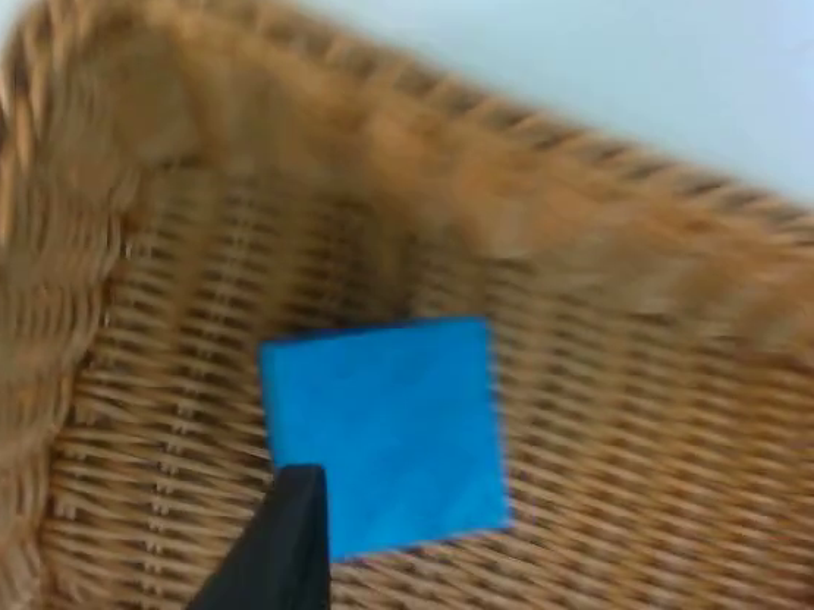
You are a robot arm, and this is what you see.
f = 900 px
Is the blue cube's width bigger than 4.8 inches? Return a boolean.
Answer:
false
